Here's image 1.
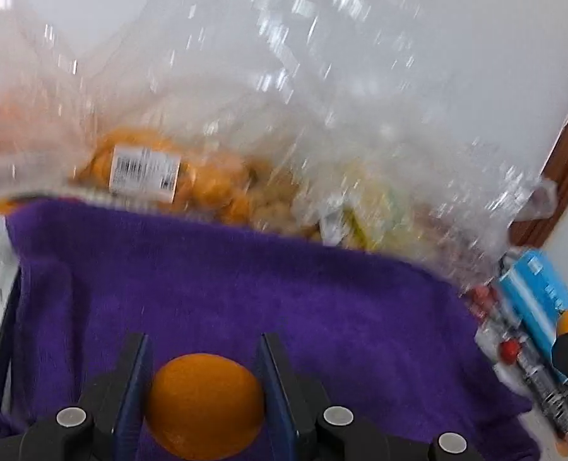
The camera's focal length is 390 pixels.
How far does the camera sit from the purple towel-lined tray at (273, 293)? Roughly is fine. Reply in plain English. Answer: The purple towel-lined tray at (273, 293) is at a depth of 279 mm.
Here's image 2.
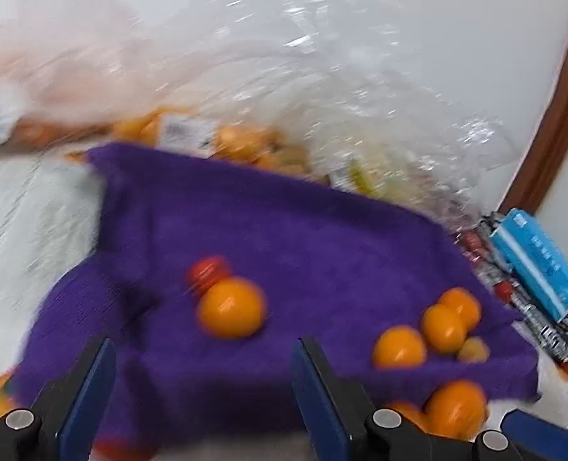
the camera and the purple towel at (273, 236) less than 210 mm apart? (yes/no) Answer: No
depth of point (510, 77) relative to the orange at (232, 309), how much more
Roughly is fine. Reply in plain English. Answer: How much farther point (510, 77) is than the orange at (232, 309) from the camera: 374 mm.
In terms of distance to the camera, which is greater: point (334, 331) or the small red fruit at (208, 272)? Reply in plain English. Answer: As for point (334, 331) and the small red fruit at (208, 272), the farther away is point (334, 331).
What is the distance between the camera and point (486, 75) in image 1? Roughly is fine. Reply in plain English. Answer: Looking through the camera, point (486, 75) in image 1 is about 423 mm away.
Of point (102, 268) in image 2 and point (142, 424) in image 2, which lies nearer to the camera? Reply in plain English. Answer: Point (102, 268) in image 2 and point (142, 424) in image 2 differ in depth, and the closer of them is point (142, 424) in image 2.
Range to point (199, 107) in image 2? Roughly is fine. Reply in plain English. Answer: The camera is separated from point (199, 107) in image 2 by 351 mm.
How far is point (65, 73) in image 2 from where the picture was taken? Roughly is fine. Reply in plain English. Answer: Measured from the camera, point (65, 73) in image 2 is 238 mm away.
